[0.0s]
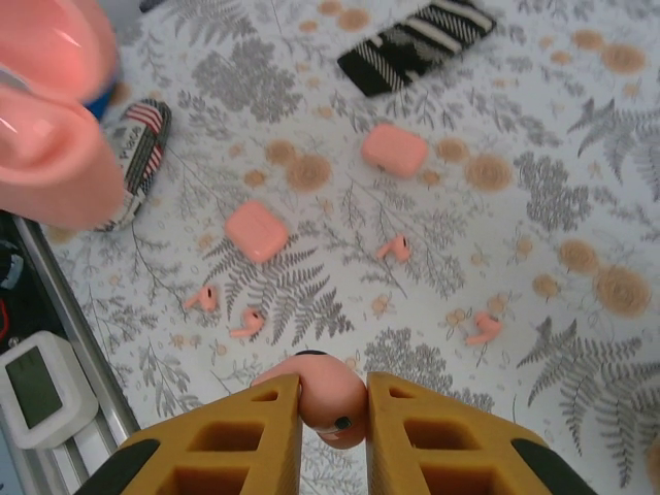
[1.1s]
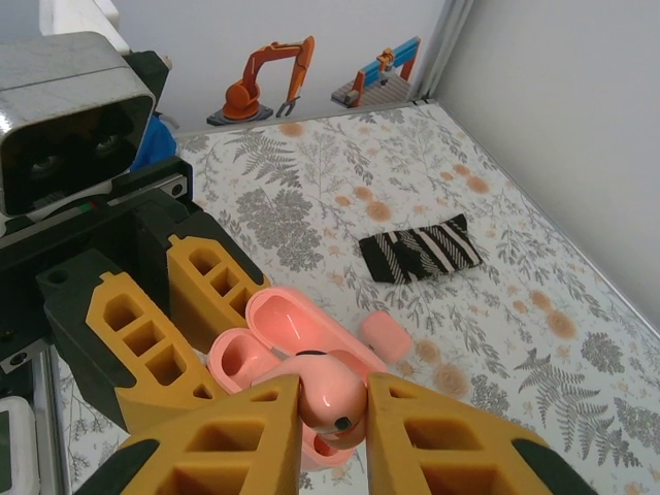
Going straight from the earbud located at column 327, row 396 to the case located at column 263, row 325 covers 2.6 inches.
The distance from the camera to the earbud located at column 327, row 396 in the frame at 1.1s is 3.2 inches.
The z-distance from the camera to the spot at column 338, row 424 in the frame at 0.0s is 3.3 inches.
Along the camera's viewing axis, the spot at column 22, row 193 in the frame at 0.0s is 3.1 inches out.
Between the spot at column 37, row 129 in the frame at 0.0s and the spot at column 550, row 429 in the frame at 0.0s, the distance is 13.4 inches.
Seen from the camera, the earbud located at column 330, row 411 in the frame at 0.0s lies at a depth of 3.2 inches.
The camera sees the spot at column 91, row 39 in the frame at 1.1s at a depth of 4.3 inches.
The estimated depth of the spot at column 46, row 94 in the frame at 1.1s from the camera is 3.7 inches.
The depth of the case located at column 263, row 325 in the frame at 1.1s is 5.6 inches.
